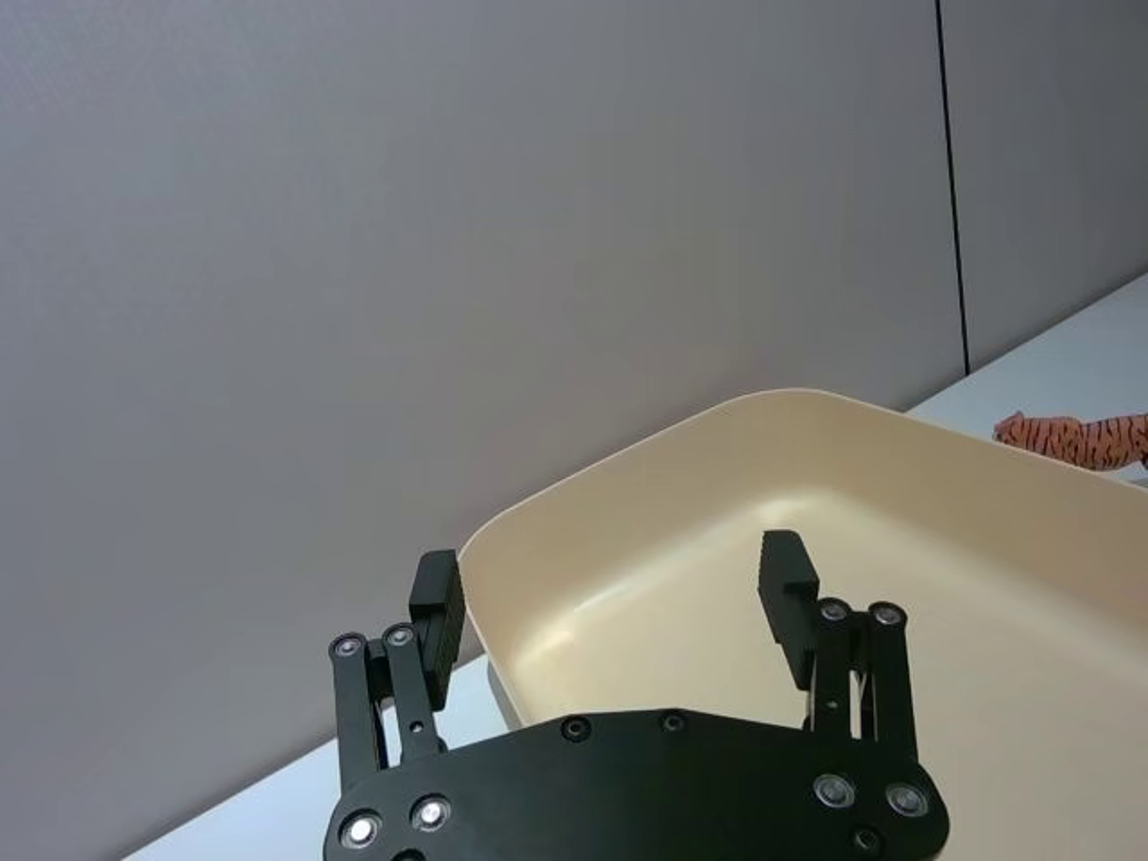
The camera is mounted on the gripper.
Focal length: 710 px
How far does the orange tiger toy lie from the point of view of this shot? Its depth is about 0.376 meters.
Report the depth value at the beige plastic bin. Its depth is about 0.335 meters.
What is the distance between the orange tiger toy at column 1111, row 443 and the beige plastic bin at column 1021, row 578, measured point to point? 0.106 meters or so.
